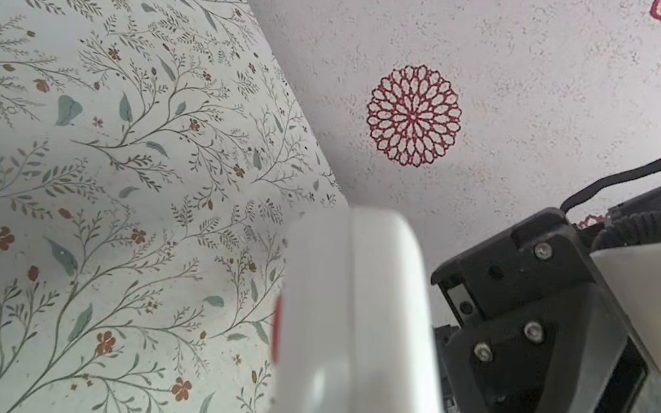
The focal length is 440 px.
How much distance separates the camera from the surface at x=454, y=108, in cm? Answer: About 75.8 centimeters.
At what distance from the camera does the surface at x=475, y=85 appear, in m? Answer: About 0.735 meters.
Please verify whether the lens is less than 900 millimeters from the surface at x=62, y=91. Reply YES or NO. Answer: YES.
